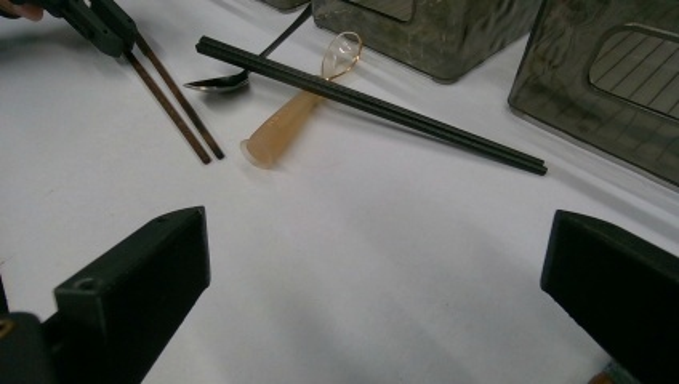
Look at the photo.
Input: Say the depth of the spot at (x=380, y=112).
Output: 8 inches.
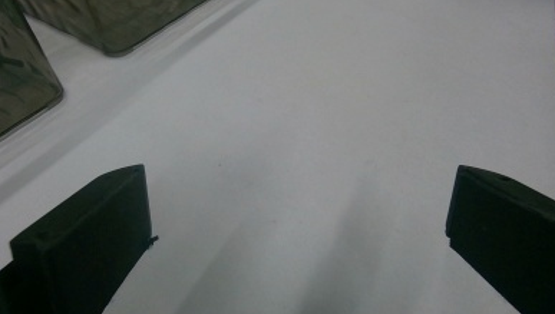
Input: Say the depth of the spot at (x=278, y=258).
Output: 5 inches.
